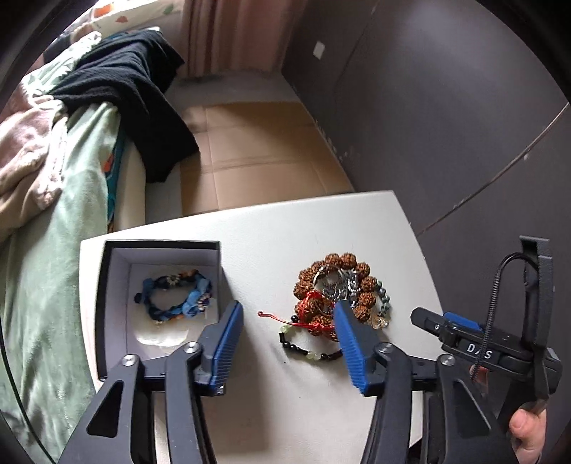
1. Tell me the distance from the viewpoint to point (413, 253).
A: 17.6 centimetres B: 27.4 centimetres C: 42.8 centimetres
B
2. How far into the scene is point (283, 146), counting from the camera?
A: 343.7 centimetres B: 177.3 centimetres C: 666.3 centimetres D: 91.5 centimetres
D
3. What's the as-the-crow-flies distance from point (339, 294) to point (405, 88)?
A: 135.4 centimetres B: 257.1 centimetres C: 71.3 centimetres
C
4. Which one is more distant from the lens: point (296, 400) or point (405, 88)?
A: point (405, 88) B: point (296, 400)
A
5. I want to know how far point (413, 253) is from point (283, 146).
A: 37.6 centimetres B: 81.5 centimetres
B
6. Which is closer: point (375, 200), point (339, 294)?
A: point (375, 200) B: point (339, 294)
B
